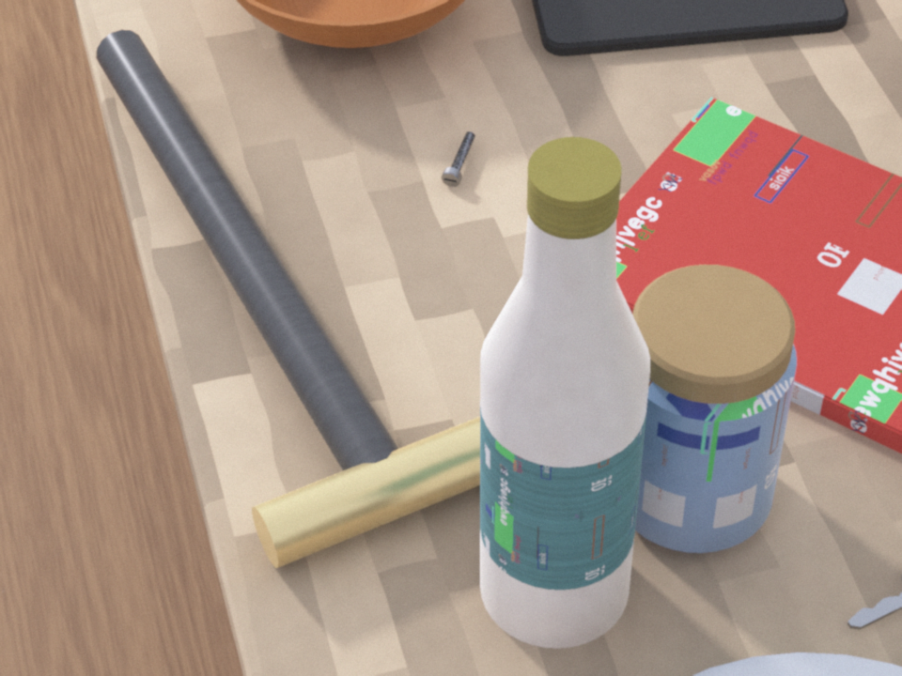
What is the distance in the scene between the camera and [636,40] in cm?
103.8

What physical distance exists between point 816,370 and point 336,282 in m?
0.221

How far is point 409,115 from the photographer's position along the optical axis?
101.3 cm

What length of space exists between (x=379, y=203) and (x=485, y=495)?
247 mm

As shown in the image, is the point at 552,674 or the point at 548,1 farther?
the point at 548,1

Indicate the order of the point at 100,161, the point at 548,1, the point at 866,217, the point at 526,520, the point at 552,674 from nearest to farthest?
the point at 526,520, the point at 552,674, the point at 866,217, the point at 548,1, the point at 100,161

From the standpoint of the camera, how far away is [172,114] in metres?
0.977

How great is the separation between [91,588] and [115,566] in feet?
0.090

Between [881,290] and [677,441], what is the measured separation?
0.600ft

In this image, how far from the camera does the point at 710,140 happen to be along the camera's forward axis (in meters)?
0.980

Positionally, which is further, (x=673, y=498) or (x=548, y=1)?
(x=548, y=1)

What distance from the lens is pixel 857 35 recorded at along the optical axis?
1.050 m

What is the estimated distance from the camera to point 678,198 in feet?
3.130

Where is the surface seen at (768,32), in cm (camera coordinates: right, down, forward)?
(16.2, -15.6, 104.4)

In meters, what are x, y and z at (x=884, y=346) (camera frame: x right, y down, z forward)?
(0.189, 0.004, 0.891)

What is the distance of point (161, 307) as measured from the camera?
92.8 centimetres

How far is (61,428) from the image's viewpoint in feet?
5.882
